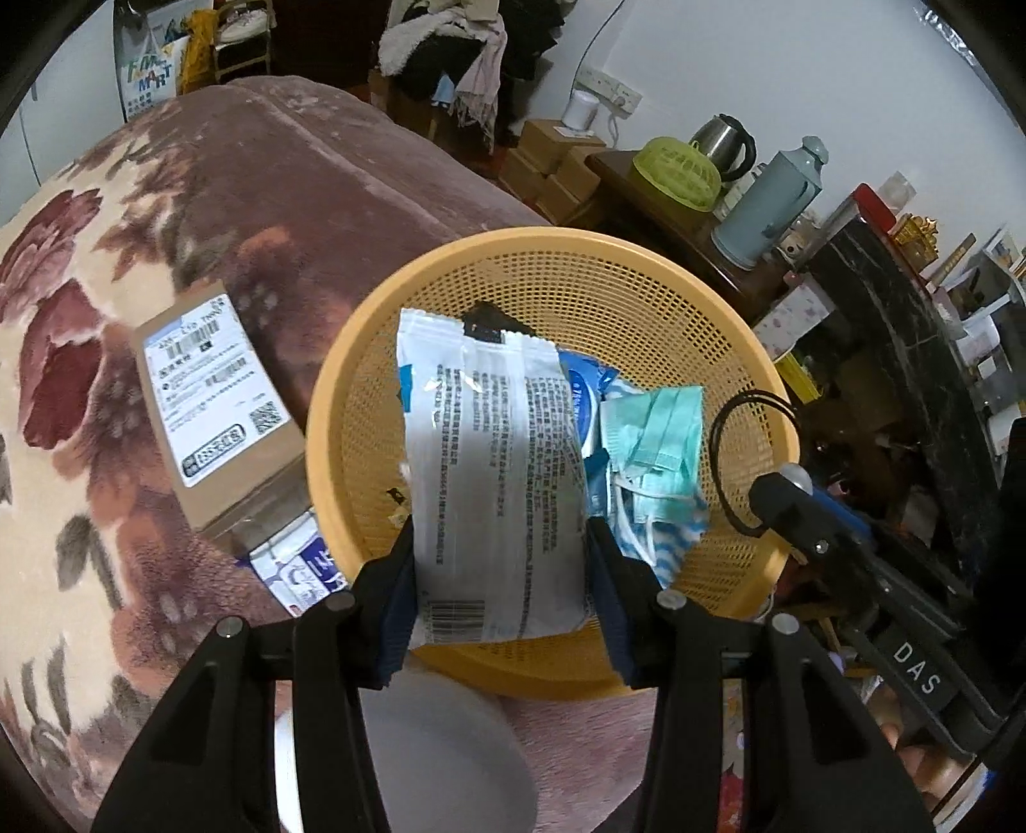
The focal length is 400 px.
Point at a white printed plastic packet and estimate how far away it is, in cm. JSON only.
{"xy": [493, 449], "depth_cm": 10.1}
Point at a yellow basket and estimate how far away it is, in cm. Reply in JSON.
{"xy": [607, 299], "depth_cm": 27.3}
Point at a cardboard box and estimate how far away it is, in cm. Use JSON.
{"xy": [546, 143], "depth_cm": 107.3}
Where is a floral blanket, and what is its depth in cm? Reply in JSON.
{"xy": [283, 189], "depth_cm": 33.6}
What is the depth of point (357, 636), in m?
0.07
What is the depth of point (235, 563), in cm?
21.0
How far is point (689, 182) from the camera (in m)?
0.77
